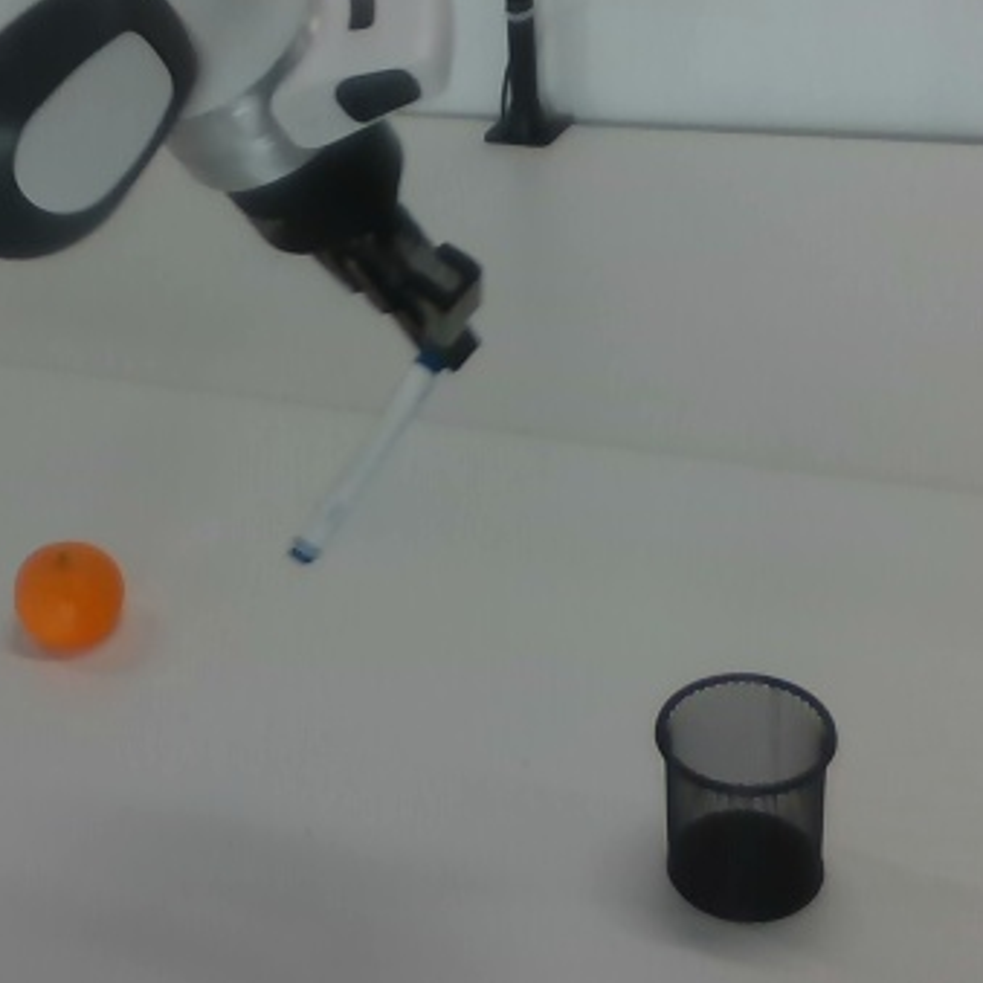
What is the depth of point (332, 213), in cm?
74.3
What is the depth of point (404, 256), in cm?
77.0
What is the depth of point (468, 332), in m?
0.846
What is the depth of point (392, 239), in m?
0.768
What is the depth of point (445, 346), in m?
0.851
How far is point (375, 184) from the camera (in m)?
0.747
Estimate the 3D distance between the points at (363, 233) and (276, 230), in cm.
3.7
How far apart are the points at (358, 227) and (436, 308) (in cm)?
5.2
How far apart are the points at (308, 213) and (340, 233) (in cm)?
1.9
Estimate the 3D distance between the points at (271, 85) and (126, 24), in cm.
8.3
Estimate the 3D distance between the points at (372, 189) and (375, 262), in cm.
4.6
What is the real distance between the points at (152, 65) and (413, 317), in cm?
23.2
